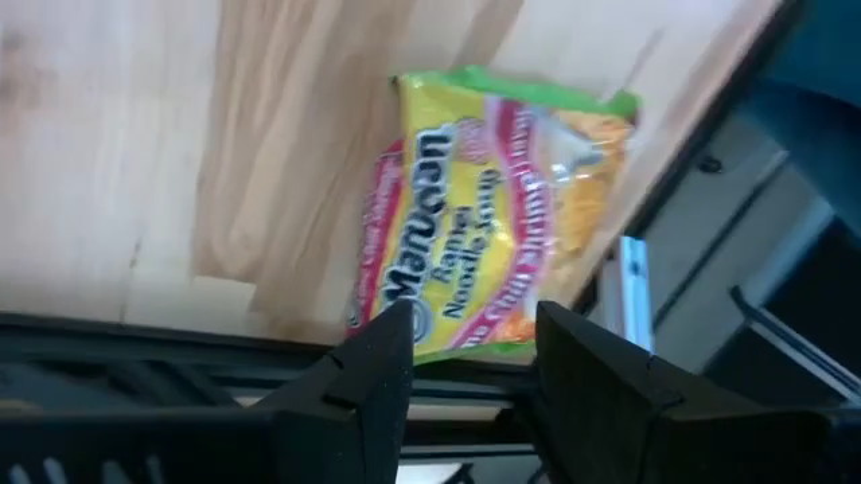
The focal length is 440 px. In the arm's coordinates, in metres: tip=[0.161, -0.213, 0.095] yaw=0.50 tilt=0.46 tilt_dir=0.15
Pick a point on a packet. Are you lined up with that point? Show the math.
Packet: at (494, 175)
Spot straight below the gripper: (383, 216)
Error right in the image ~ 0.041 m
Error up in the image ~ 0.014 m
Image right, in the arm's axes = (cos(yaw), sin(yaw)) = (cos(0.50), sin(0.50)) = (0.878, 0.479)
Image up, in the arm's axes = (-sin(yaw), cos(yaw)) = (-0.479, 0.878)
Move = error right * image right + error up * image up = 0.041 * (0.878, 0.479) + 0.014 * (-0.479, 0.878) = (0.029, 0.032) m
Goal = tip + move = (0.161, -0.213) + (0.029, 0.032) = (0.190, -0.181) m
Distance to move = sqrt(0.029**2 + 0.032**2) = 0.043 m
Lined up (within 0.02 m)? 0.043 >= 0.02, so no
